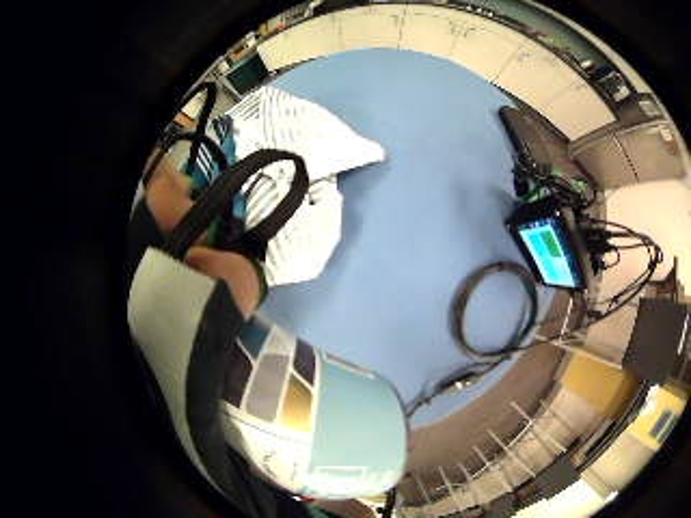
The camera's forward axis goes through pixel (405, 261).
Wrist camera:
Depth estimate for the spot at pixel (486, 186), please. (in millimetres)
177 mm

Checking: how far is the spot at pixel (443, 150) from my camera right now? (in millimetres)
163 mm

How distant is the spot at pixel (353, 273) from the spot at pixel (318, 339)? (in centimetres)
7 cm

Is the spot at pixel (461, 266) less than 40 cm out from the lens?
yes

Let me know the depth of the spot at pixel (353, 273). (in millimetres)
150 mm

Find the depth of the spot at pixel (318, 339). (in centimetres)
14 cm

